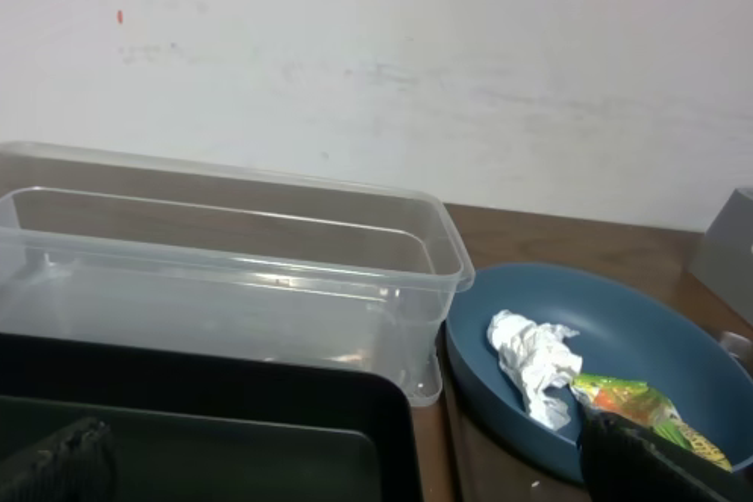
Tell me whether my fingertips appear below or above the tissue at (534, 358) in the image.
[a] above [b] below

[b] below

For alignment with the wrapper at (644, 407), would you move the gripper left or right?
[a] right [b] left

[a] right

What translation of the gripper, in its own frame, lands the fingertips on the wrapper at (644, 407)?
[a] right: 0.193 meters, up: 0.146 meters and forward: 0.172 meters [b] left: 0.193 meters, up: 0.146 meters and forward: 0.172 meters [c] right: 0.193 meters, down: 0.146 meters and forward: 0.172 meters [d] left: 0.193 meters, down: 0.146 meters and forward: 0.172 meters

[c] right: 0.193 meters, down: 0.146 meters and forward: 0.172 meters

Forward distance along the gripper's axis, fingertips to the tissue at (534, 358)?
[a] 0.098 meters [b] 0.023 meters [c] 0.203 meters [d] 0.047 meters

[c] 0.203 meters

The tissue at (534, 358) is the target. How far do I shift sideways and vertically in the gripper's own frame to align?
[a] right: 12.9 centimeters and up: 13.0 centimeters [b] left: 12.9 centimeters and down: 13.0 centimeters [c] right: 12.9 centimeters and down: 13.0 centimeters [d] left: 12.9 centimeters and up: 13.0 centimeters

[c] right: 12.9 centimeters and down: 13.0 centimeters

